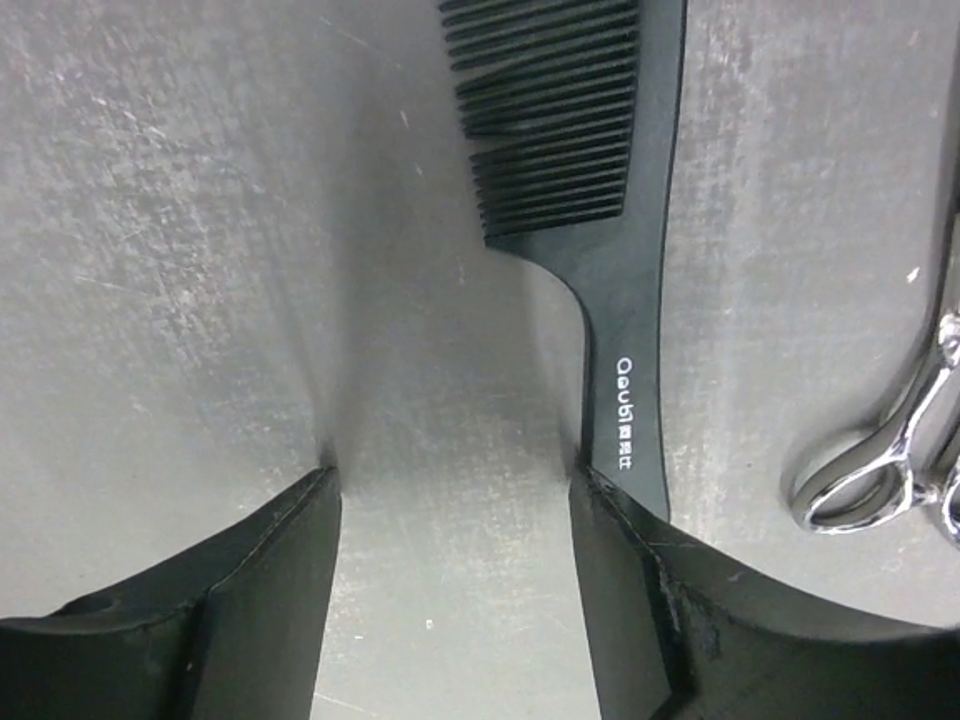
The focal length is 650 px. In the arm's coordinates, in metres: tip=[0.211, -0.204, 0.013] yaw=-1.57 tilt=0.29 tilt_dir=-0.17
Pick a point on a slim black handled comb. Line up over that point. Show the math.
Slim black handled comb: pixel (567, 99)
Spot straight below the gripper: (452, 475)
Offset right in the image: about 0.018 m
Offset up in the image: about 0.081 m
Image right, in the arm's axes = (cos(yaw), sin(yaw)) = (cos(-1.57), sin(-1.57)) = (0.001, -1.000)
Image up, in the arm's axes = (-sin(yaw), cos(yaw)) = (1.000, 0.001)
Move = offset right * image right + offset up * image up = 0.018 * (0.001, -1.000) + 0.081 * (1.000, 0.001) = (0.081, -0.018) m
New position = tip + move = (0.211, -0.204) + (0.081, -0.018) = (0.292, -0.222) m
Length of the move = sqrt(0.081^2 + (-0.018)^2) = 0.083 m
Lined up before moving (within 0.02 m)? 0.083 >= 0.02, so no
